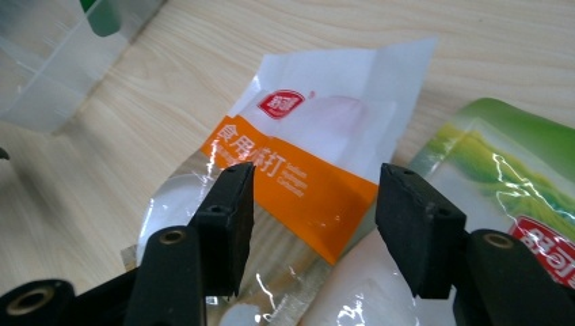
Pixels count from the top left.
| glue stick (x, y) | No glue stick visible |
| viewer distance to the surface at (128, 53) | 32.4 cm |
